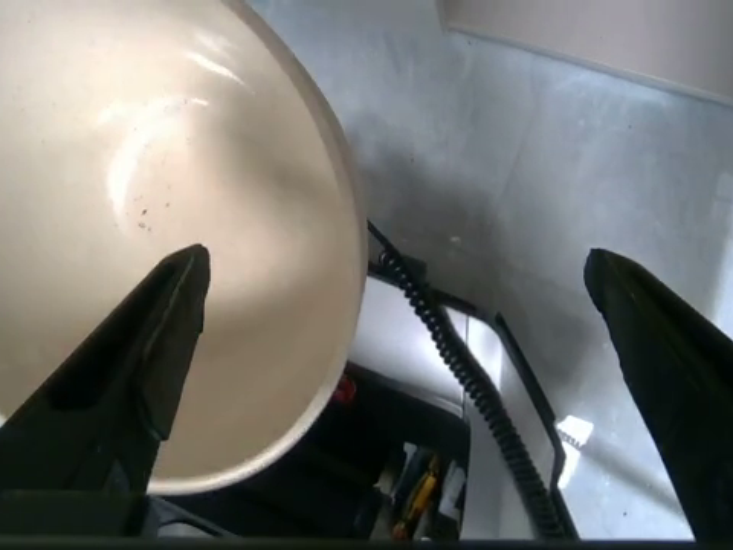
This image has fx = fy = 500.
Query: Depth to point (567, 272), please. Reply in plain English.
Result: Looking through the camera, point (567, 272) is about 0.666 m away.
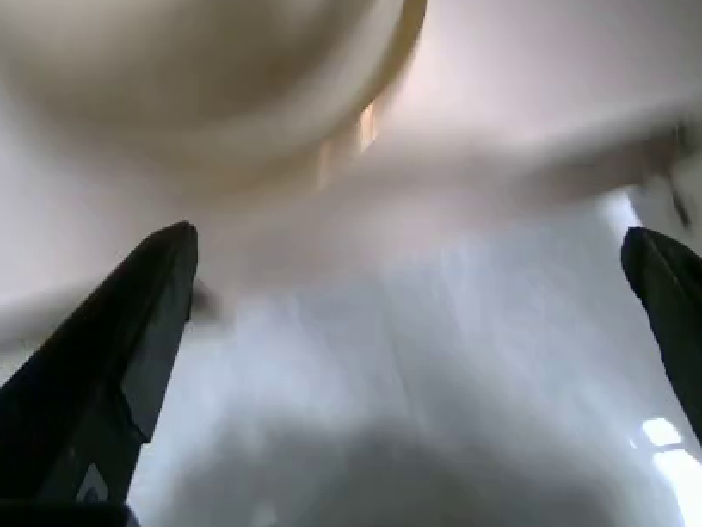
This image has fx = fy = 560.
Query: Depth to point (312, 195), please. Reply in plain English.
Result: Looking through the camera, point (312, 195) is about 0.253 m away.
